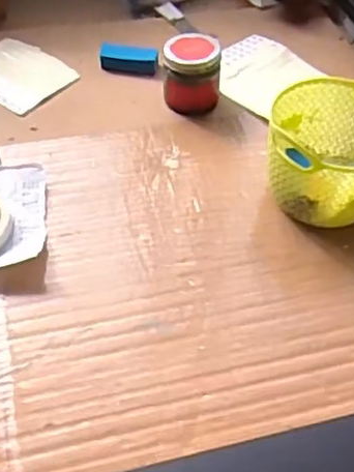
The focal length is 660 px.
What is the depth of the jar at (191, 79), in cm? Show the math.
Endpoints: (190, 33), (190, 115)
Physical span ≈ 9.4 cm
Span in the image = 115 − 33 = 82 px
Depth = focal length × physical span ÷ span in the image = 660 × 9.4 ÷ 82 = 75.7 cm
